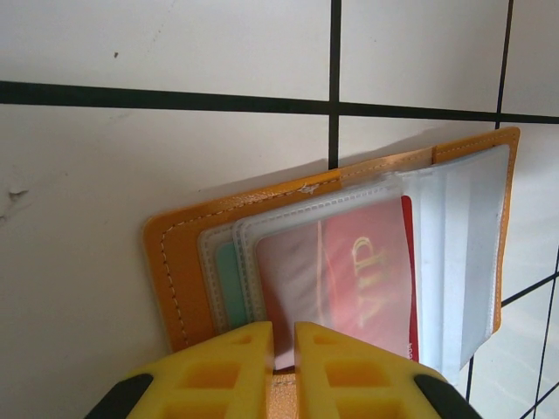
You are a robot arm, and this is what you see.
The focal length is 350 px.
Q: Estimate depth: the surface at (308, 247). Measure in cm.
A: It's roughly 9.4 centimeters from the lens.
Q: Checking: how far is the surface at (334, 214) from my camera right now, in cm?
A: Around 9.7 centimeters.
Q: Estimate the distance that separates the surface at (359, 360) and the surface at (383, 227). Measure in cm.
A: 4.7 centimeters
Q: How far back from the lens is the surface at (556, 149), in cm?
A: Depth: 19.7 centimeters.
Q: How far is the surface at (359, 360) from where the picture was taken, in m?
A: Roughly 0.070 meters.
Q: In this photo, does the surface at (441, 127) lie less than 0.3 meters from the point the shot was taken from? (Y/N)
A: Y
